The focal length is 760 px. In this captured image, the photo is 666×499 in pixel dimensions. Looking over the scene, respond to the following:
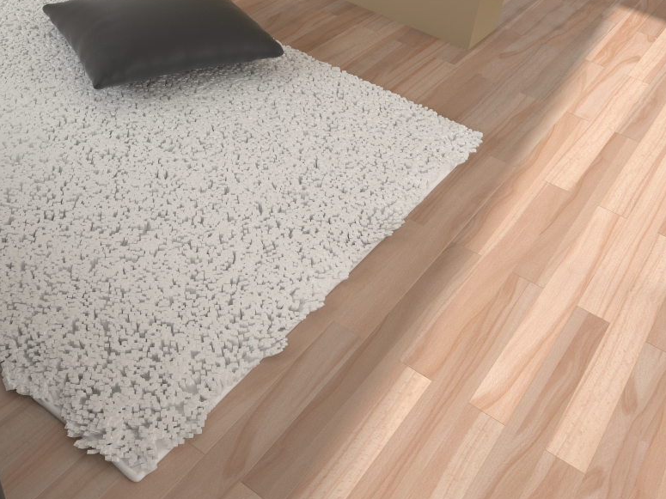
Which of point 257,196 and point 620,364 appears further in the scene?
point 257,196

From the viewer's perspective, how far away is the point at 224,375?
5.11ft

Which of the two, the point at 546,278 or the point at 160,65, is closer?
the point at 546,278

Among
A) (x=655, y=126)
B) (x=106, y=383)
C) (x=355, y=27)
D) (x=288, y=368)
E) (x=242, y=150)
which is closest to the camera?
(x=106, y=383)

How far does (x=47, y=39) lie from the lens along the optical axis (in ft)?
7.92

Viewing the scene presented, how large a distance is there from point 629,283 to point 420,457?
771 mm

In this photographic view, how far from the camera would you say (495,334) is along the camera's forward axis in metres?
1.75

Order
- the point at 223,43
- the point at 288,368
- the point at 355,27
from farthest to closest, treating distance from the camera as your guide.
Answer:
1. the point at 355,27
2. the point at 223,43
3. the point at 288,368

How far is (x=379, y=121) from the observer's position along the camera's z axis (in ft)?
7.43

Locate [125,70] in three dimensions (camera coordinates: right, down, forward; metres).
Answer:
(-0.59, -0.50, 2.11)

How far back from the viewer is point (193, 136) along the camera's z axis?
2113 millimetres

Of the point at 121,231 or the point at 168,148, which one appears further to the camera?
the point at 168,148

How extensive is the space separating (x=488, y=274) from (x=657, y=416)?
1.60 feet

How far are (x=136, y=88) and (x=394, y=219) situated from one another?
2.98 ft

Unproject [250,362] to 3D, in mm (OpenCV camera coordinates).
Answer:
(-168, 228, 1596)

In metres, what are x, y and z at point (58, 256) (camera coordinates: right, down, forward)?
(-0.62, 0.01, 1.74)

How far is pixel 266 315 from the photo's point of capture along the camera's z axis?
66.2 inches

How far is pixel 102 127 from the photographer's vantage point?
82.8 inches

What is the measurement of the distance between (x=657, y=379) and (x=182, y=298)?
1062 mm

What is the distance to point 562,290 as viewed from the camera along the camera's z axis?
6.15 feet

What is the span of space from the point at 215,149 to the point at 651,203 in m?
1.26

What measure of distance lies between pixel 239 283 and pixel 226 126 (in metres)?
0.61

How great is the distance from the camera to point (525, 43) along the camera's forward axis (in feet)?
9.25
